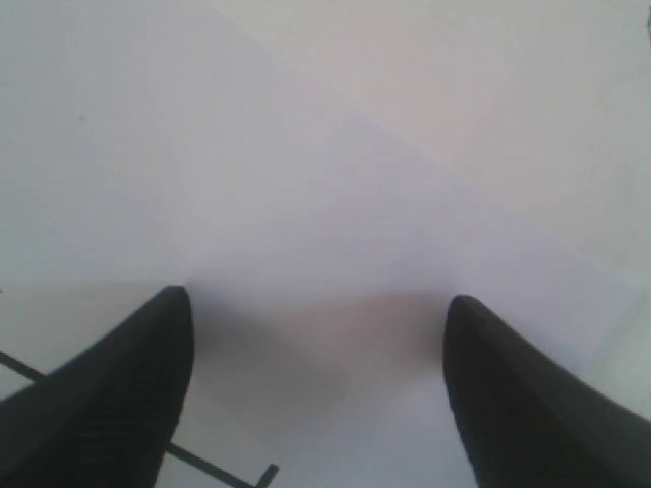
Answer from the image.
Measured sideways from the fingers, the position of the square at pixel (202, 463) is 30 millimeters left.
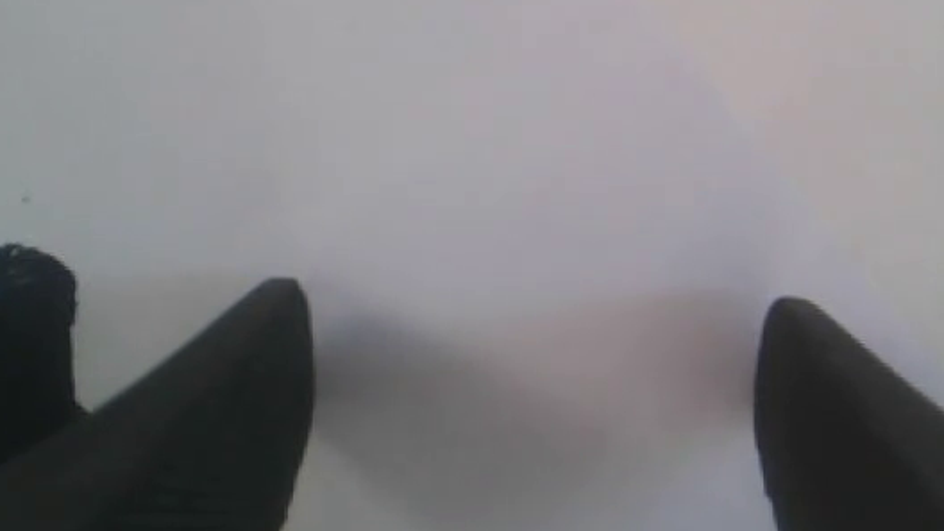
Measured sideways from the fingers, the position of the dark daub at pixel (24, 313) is 72 millimeters left.
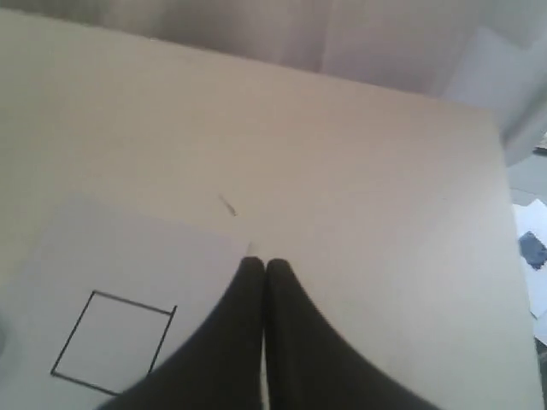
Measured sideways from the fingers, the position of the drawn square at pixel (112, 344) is 149 millimeters left.
